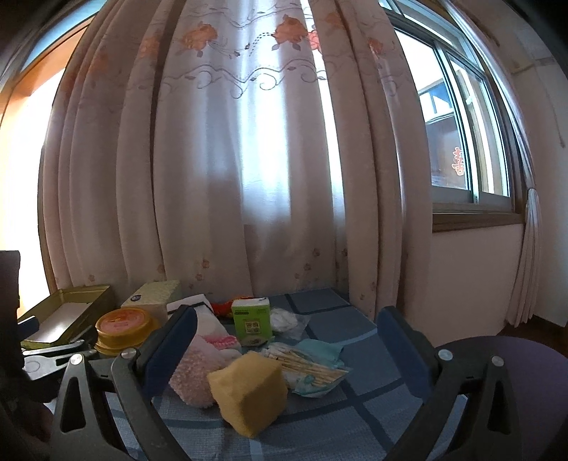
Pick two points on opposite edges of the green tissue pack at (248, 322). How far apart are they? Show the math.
Actual span ≈ 4.9 cm
Edges: (234, 324), (271, 321)
Apparent span = √((271 - 234)² + (324 - 321)²) = 37 px
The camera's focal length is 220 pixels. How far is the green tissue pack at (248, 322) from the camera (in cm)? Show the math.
Depth = focal length · actual span / apparent span = 220 · 4.9 / 37 = 29.1 cm
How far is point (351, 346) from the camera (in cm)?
26.3
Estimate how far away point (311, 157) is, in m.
0.410
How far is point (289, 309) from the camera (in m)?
0.399
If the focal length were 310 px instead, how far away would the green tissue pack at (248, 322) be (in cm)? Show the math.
Depth = focal length · actual span / apparent span = 310 · 4.9 / 37 = 41.1 cm
